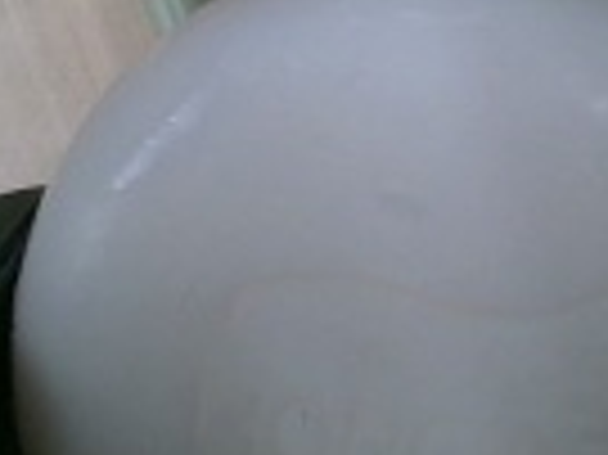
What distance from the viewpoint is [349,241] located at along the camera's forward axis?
6.7cm

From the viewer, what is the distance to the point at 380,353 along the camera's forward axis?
68 millimetres

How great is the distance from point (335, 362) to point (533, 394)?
0.014 metres

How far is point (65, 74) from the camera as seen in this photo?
175 mm

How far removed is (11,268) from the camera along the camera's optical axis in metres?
0.082

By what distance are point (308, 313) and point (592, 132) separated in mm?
23

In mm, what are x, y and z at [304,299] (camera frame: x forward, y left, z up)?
(68, 0, -5)

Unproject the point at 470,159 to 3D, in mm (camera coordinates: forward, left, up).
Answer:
(66, -11, 5)

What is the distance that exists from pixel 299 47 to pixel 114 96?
0.015m

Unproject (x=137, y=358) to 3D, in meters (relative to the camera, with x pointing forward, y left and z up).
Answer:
(0.071, 0.012, -0.009)

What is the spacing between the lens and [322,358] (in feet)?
0.226

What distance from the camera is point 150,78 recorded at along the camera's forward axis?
7.1 centimetres

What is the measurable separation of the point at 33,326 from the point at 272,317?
0.019 metres

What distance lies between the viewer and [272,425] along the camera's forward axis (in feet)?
0.230

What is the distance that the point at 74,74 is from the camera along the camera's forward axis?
17.5 centimetres

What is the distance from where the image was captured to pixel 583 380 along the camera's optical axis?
0.068 m

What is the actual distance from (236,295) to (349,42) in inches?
0.76
